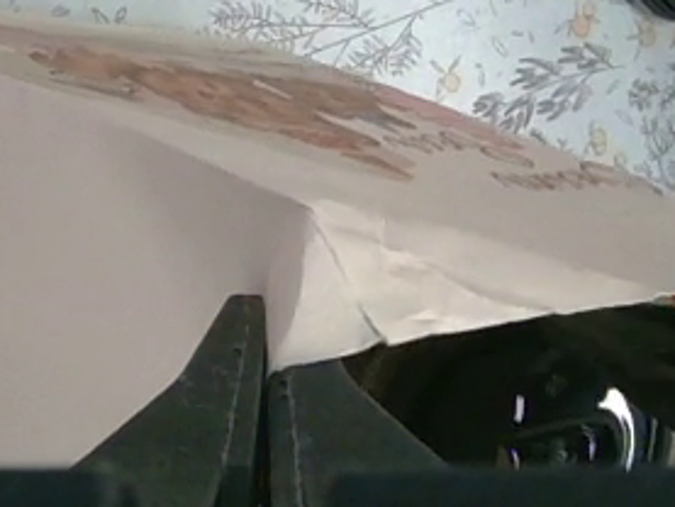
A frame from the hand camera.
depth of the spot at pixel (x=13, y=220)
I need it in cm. 21.1 centimeters.
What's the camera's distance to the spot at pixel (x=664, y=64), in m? 0.590 meters.
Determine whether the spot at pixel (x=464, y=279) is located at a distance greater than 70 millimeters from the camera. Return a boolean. True
